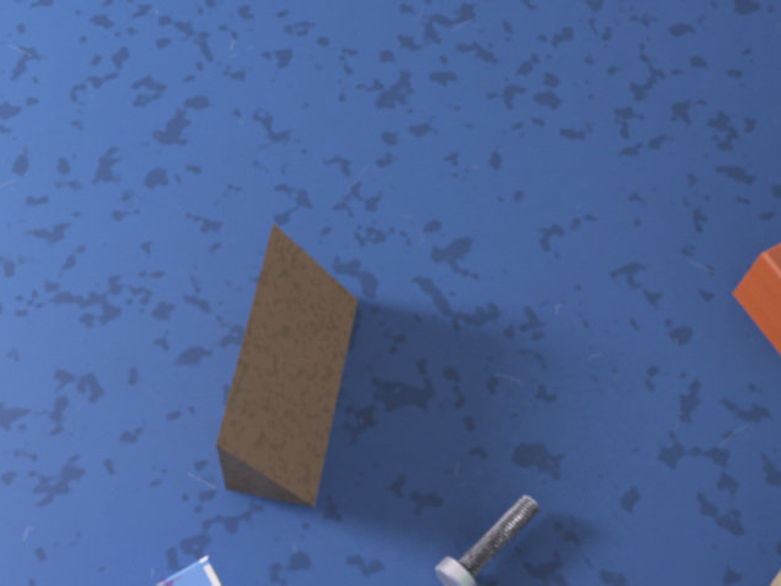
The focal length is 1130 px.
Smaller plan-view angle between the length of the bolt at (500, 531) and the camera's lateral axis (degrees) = 45
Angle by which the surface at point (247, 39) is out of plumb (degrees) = 90
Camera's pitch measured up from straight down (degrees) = 28
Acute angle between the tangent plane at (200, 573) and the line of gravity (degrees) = 90
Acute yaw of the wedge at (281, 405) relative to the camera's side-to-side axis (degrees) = 80
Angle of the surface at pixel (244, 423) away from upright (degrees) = 34
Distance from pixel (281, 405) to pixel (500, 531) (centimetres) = 8.6
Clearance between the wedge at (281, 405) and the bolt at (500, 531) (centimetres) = 4.8
